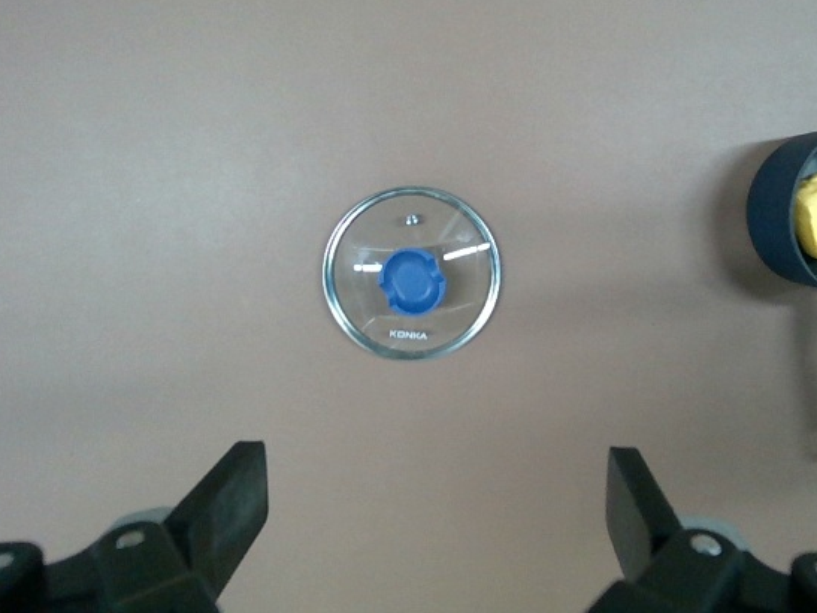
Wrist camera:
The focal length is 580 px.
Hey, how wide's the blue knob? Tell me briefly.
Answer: That'd be about 0.053 m.
